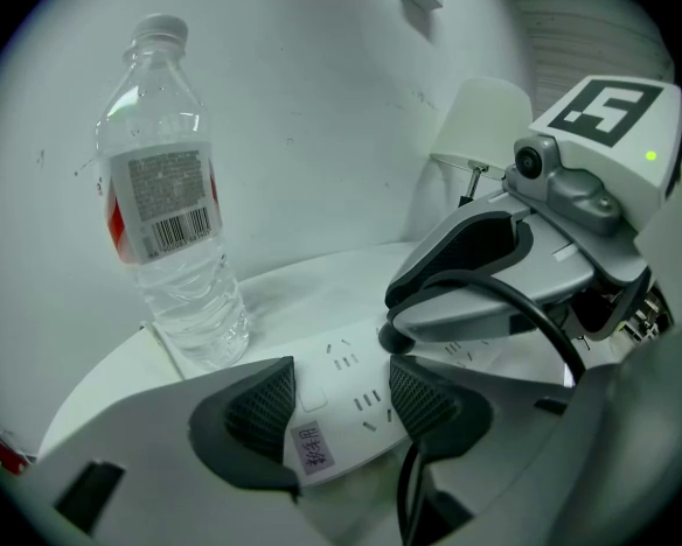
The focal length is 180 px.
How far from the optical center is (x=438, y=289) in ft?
0.263

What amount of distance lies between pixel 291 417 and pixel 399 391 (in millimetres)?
62

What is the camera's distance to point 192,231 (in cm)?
6.8

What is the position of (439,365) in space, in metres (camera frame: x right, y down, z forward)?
(0.047, 0.044, 0.071)

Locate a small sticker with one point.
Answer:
(311, 448)

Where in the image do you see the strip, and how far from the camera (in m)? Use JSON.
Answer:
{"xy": [335, 380], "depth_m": 0.100}

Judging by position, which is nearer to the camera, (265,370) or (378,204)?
(265,370)

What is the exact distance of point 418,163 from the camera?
0.316 meters

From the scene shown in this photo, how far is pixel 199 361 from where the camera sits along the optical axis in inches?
3.87

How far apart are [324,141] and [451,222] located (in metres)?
0.198

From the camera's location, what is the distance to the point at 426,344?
0.126 m

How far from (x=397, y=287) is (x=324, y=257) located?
0.202 meters

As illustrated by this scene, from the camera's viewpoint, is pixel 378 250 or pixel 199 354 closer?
pixel 199 354

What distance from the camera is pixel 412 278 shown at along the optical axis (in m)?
0.104

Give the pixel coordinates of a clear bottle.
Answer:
(171, 210)

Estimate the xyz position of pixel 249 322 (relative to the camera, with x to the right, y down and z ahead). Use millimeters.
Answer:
(-92, 50, 162)

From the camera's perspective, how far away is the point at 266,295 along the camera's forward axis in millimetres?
198

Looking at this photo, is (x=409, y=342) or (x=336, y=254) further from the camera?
(x=336, y=254)

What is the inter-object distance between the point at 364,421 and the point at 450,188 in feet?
1.811

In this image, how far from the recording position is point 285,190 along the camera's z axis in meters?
0.211
